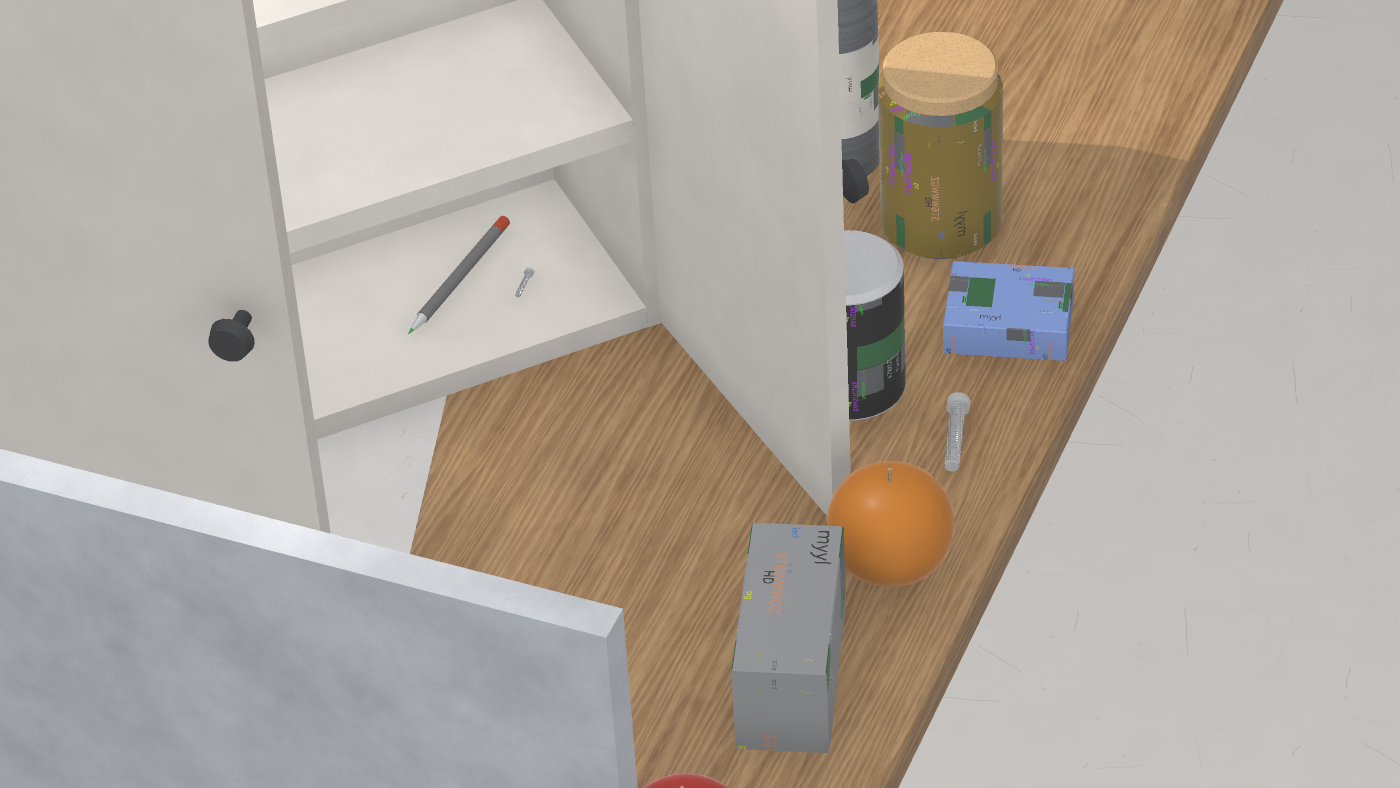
Could you tell me how far apart the bolt near x=955, y=428 and the surface at x=400, y=547 really are? -> 1.2ft.
Next, the distance between the surface at x=965, y=500 and the jar near x=941, y=145. -> 0.9ft.
What is the true 3D distance from the pen near x=460, y=272 to the surface at x=72, y=373? -> 1.2ft.
